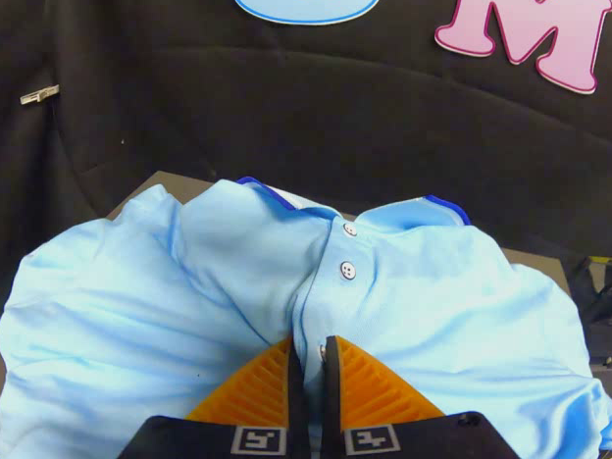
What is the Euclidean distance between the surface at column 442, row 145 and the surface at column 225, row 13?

546 millimetres.

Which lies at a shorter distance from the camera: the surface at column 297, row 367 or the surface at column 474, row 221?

The surface at column 297, row 367.

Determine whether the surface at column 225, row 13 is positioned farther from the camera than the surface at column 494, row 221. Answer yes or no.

No.

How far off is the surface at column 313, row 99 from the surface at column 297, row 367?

598 millimetres.

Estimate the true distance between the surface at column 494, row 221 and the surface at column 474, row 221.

58 millimetres.

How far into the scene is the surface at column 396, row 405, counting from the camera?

88 millimetres.

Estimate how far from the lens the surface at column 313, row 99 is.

595 millimetres.

